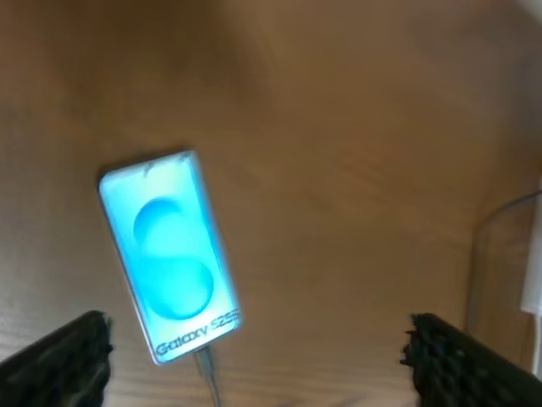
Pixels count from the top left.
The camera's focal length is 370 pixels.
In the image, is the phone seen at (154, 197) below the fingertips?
No
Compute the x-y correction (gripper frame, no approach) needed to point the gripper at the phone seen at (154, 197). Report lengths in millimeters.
Left 74 millimeters, then down 39 millimeters
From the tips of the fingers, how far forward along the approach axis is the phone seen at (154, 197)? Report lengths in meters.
Approx. 0.167 meters
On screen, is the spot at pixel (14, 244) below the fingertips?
No
